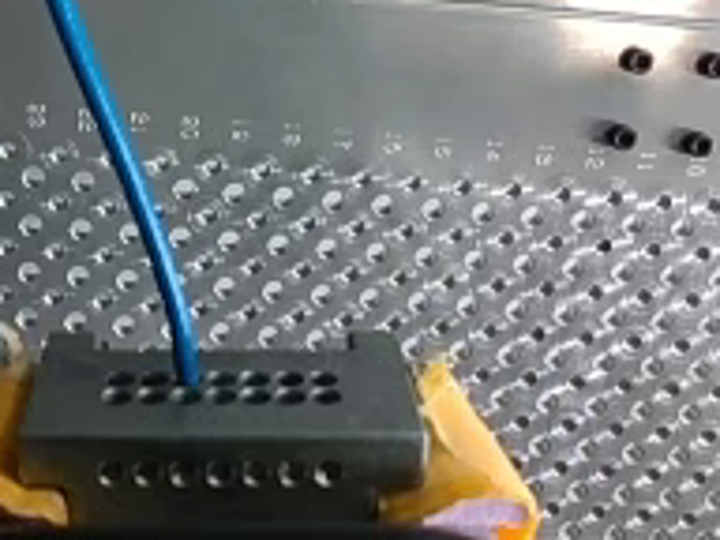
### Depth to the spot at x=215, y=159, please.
44 centimetres.

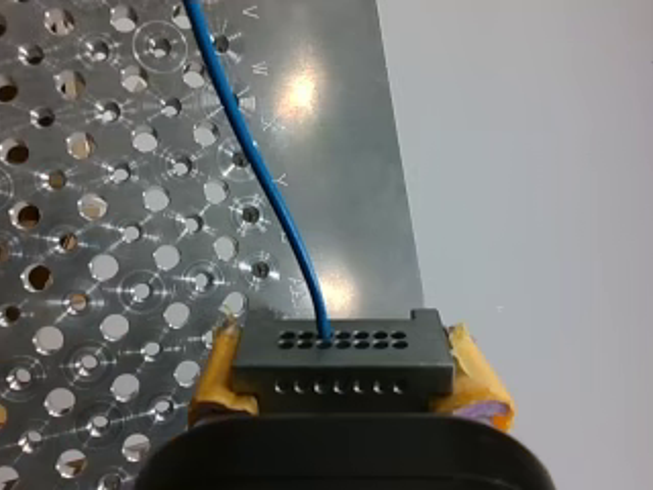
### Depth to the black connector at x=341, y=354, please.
11 centimetres.

